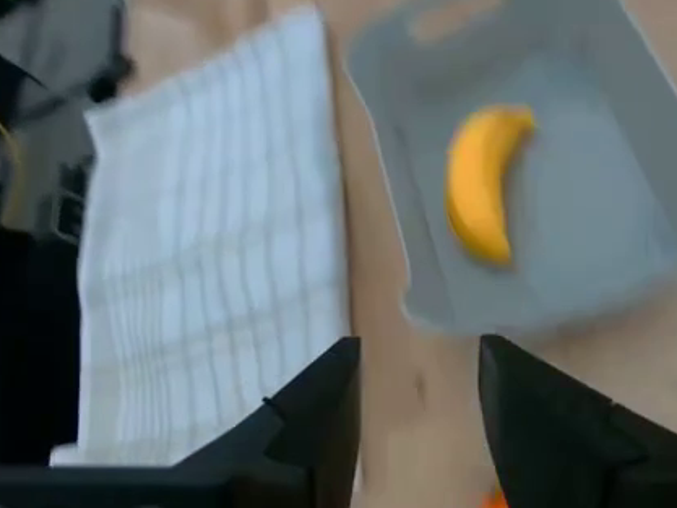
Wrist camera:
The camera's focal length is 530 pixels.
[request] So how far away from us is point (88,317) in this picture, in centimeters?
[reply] ~41.5 cm
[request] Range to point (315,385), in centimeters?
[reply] ~7.8 cm
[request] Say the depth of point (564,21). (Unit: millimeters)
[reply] ~316 mm
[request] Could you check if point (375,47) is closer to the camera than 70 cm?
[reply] yes
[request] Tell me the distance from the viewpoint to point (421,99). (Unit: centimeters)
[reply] ~36.3 cm
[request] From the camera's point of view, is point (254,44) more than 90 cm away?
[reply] no
